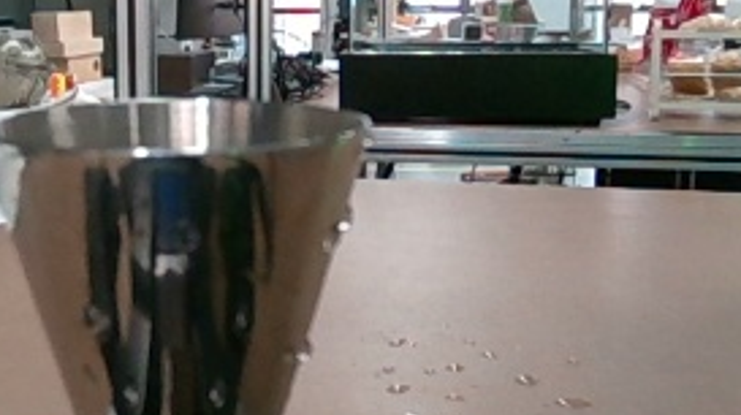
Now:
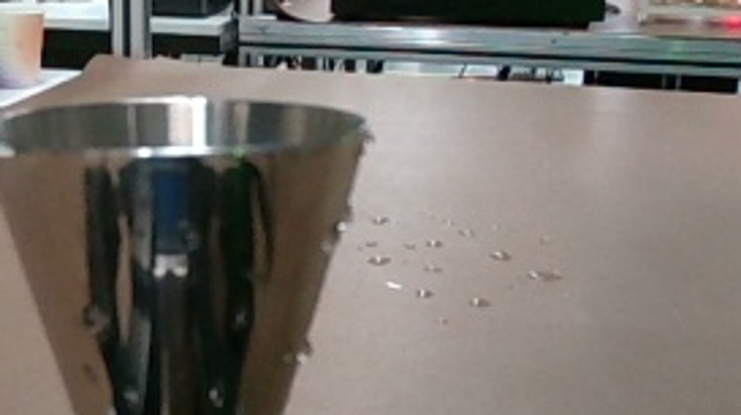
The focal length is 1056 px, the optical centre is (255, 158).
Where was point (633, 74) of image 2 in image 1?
[647, 171]
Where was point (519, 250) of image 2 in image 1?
[545, 374]
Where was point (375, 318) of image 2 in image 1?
out of view
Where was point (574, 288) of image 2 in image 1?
out of view
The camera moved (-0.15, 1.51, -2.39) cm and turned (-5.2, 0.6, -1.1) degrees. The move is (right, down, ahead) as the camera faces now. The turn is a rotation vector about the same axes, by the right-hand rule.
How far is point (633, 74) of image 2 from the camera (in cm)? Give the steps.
Match in image 1: (647, 171)
Lens distortion: small
Corrected for the turn = (647, 171) rotated by (5.2, -0.6, 1.1) degrees = (636, 83)
Shift in y = 83 - 74 = 9 px, too small to triangulate
Estimated depth: about 183.5 cm
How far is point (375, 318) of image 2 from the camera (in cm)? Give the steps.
Match in image 1: out of view, so can't triangulate
Estimated depth: about 53.0 cm
